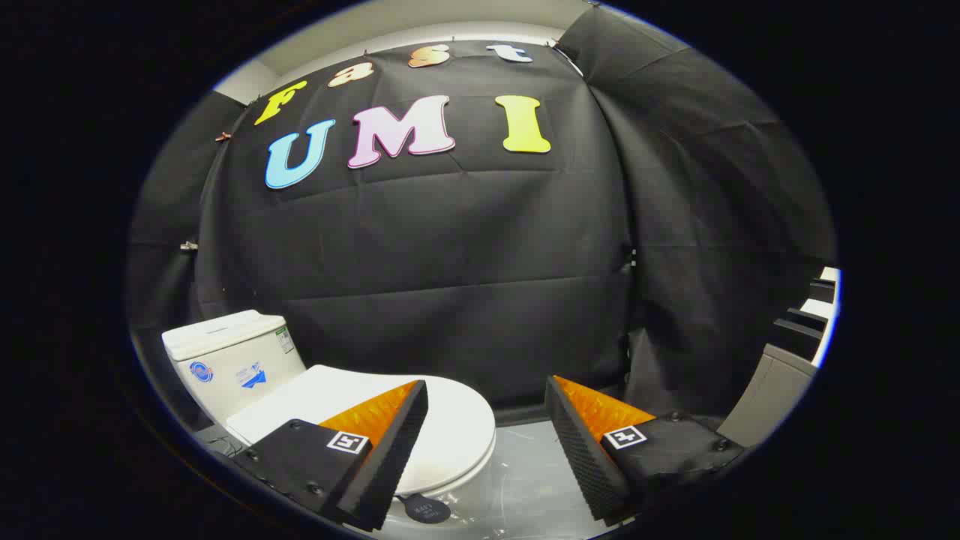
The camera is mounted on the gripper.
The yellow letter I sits 70.0 cm from the camera.
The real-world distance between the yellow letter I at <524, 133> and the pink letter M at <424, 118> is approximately 35.3 cm.
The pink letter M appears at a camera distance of 65.3 cm.
